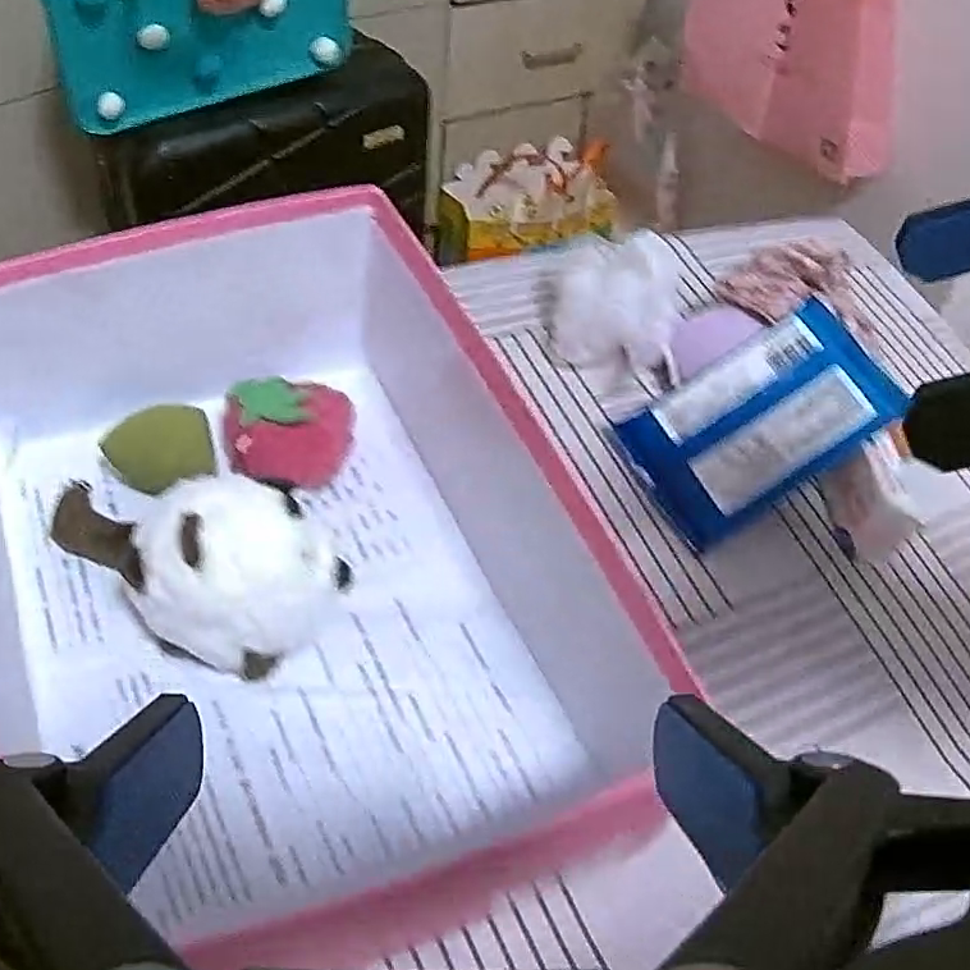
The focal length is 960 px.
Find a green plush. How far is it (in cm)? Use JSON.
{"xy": [154, 449], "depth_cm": 40.0}
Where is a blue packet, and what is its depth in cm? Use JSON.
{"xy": [768, 417], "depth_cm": 43.0}
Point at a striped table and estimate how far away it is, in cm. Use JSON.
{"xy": [922, 622], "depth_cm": 40.7}
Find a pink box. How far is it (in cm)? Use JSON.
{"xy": [512, 417], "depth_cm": 33.7}
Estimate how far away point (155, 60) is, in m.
0.823
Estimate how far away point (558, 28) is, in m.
1.246
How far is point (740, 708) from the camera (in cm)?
37.7
